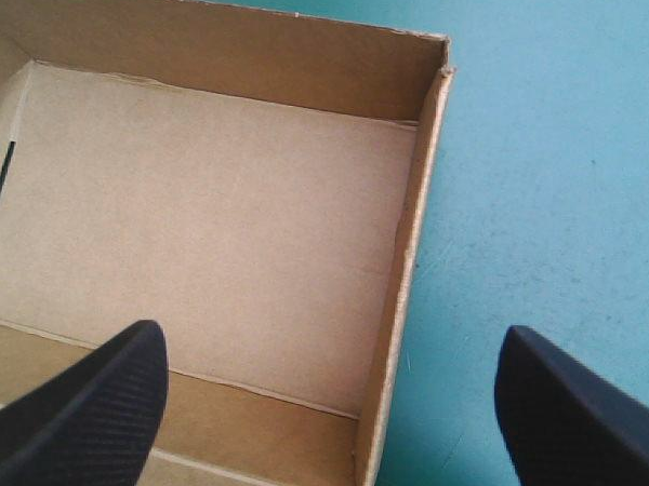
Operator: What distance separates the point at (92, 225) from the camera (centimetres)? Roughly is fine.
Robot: 34 cm
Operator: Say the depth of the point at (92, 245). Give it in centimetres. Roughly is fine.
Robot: 34 cm
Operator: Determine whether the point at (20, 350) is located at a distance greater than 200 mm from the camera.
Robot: yes
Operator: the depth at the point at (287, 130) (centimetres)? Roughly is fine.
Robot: 33 cm
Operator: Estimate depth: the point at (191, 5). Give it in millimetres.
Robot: 244 mm
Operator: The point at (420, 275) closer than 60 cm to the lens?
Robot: yes
